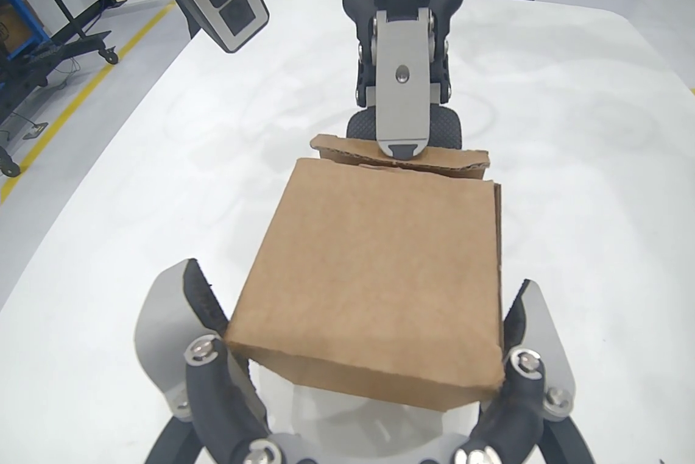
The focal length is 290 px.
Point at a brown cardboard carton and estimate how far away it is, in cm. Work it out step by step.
Pixel: (377, 270)
Endpoints: (252, 266), (500, 301)
Apparent size = √((500 − 252)² + (301 − 266)²) = 250 px
Physical size ≈ 8.1 cm
Depth = focal length × physical size ÷ apparent size = 290 × 8.1 ÷ 250 = 9.4 cm
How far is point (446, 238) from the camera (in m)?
0.10
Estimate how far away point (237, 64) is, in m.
0.32
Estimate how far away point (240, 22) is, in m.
0.15
